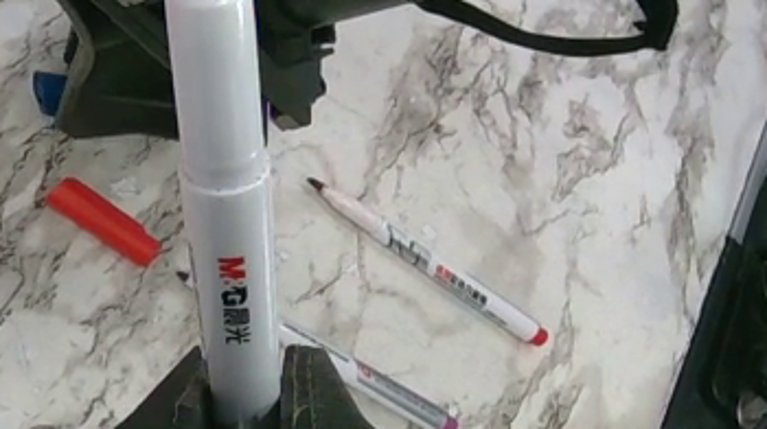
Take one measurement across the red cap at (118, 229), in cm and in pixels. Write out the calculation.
True size ≈ 4.1 cm
Endpoints: (55, 187), (157, 255)
Size in the image = √((157 − 55)² + (255 − 187)²) = 123 px
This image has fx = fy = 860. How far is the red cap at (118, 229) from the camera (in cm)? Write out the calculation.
Depth = focal length × true size ÷ size in the image = 860 × 4.1 ÷ 123 = 28.7 cm
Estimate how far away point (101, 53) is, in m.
0.240
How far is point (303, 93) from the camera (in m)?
0.243
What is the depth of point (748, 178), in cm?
53.1
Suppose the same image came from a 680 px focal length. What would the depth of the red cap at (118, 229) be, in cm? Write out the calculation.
Depth = focal length × true size ÷ size in the image = 680 × 4.1 ÷ 123 = 22.7 cm
